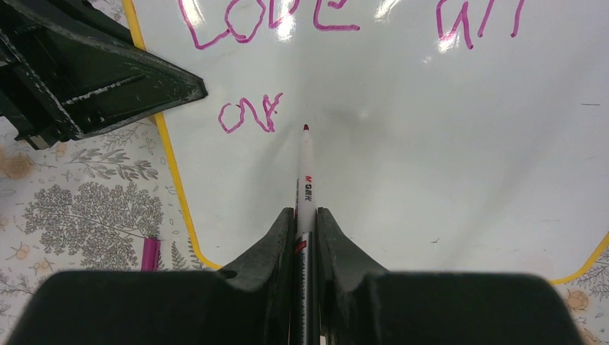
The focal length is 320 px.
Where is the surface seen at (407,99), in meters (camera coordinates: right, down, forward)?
(0.064, -0.046, 0.197)

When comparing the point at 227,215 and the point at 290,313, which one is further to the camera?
the point at 227,215

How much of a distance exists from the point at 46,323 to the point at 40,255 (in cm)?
40.0

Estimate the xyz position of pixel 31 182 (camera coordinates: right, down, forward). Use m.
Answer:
(-0.306, 0.012, 0.354)

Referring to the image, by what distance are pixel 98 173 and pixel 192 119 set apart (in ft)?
0.70

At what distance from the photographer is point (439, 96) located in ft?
0.64

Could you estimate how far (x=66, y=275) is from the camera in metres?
0.04

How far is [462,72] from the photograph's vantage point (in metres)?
0.18

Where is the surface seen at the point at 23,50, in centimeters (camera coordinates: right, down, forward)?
(-14.6, -6.3, 16.5)

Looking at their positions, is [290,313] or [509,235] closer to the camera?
[290,313]

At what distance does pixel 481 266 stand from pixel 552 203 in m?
0.07

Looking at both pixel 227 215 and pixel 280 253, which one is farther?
pixel 227 215

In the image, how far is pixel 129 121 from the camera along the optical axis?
0.20 meters

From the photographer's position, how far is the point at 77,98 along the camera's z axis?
185 millimetres

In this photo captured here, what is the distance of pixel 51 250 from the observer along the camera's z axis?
0.33 meters

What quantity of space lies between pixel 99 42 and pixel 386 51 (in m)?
0.16

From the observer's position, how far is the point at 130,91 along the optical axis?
0.19 metres

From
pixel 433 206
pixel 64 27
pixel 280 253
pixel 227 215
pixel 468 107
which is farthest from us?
pixel 227 215

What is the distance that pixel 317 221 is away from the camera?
0.418 feet

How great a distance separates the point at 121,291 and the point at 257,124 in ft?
0.62

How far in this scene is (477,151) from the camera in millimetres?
210

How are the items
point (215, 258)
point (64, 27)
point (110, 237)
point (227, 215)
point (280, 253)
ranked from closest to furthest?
point (280, 253), point (64, 27), point (227, 215), point (215, 258), point (110, 237)

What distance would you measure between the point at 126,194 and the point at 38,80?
0.640 feet
